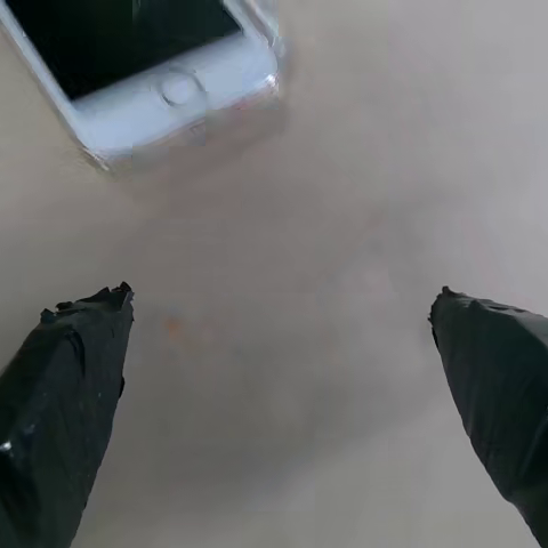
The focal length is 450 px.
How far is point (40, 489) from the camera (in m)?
0.059
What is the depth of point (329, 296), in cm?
11.9
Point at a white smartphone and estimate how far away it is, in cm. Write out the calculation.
Pixel: (134, 73)
Edge pixels: (40, 83), (277, 83)
Size in pixels = 277 - 40 = 237 px
Real size: about 6.7 cm
Depth = focal length * real size / size in pixels = 450 * 6.7 / 237 = 12.7 cm
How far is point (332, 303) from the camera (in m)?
0.118
